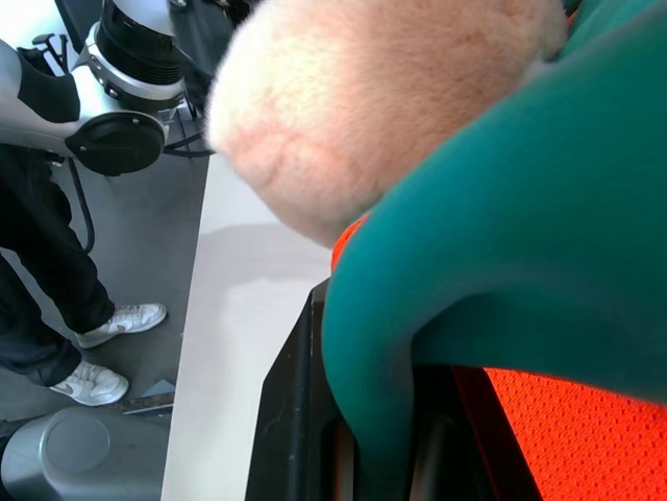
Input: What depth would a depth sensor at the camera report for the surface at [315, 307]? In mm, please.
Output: 74mm
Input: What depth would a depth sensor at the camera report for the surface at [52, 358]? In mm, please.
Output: 878mm
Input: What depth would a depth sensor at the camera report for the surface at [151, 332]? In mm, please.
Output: 1030mm
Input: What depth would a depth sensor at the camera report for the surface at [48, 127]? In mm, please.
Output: 273mm
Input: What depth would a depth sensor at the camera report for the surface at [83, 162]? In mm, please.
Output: 298mm
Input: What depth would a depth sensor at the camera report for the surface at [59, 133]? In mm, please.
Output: 278mm
